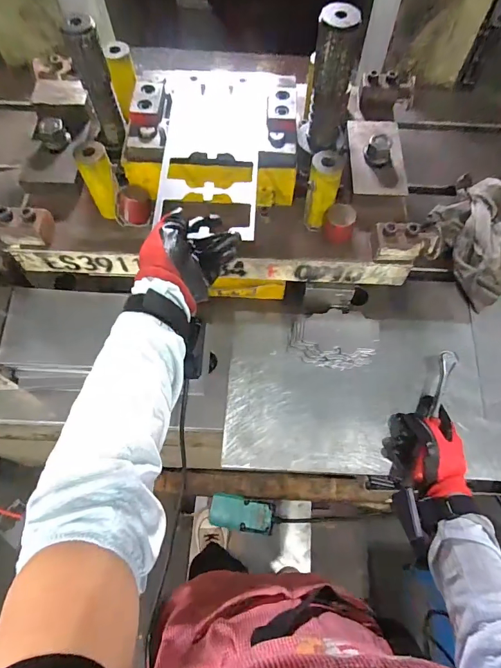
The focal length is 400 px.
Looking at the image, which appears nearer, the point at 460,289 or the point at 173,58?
the point at 460,289

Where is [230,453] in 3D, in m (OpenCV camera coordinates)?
(-0.029, 0.176, 0.566)

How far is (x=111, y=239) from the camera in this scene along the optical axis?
60.0cm

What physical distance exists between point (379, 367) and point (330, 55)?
415 millimetres

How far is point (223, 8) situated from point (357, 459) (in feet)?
7.780

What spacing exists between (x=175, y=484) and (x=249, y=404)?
782mm

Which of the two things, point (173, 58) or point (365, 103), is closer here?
point (365, 103)

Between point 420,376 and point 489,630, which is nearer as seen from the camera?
point 489,630

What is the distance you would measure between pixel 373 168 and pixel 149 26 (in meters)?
1.836

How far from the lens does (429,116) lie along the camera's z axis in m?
0.981

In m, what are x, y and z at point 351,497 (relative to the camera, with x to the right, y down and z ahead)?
(0.330, 0.537, 1.234)

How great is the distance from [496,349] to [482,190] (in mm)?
287

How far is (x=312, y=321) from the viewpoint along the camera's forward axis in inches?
24.43

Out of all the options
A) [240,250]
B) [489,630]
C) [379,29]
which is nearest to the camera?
[489,630]

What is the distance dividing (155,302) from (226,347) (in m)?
0.280

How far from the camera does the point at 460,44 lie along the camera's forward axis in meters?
0.872

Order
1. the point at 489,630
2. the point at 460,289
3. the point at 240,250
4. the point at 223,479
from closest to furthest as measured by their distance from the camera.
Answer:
the point at 489,630
the point at 240,250
the point at 460,289
the point at 223,479

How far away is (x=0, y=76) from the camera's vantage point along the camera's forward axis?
3.782 feet

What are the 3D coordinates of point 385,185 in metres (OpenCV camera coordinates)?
(0.201, -0.217, 0.604)

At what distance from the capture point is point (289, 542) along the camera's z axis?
1.254 metres

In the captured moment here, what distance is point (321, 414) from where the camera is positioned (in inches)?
24.29

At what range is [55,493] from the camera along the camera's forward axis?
0.261m

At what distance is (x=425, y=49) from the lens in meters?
0.892
